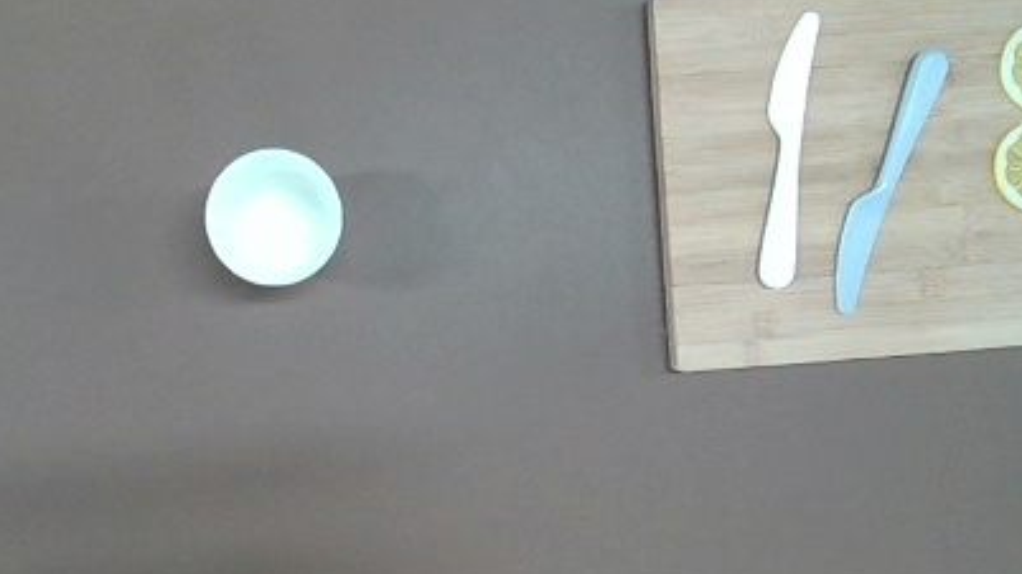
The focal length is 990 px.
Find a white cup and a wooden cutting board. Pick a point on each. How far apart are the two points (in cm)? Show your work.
White cup: pixel (275, 217), depth ≈ 56.9 cm
Wooden cutting board: pixel (969, 270), depth ≈ 62.3 cm
Difference across the image ≈ 43.6 cm
Depth difference = 62.3 - 56.9 = 5.4 cm
Distance = sqrt(difference across the image^2 + depth difference^2) = sqrt(43.6^2 + 5.4^2) = 43.9 cm
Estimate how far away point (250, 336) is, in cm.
63.1
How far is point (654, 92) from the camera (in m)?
0.62
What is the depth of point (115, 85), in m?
0.62
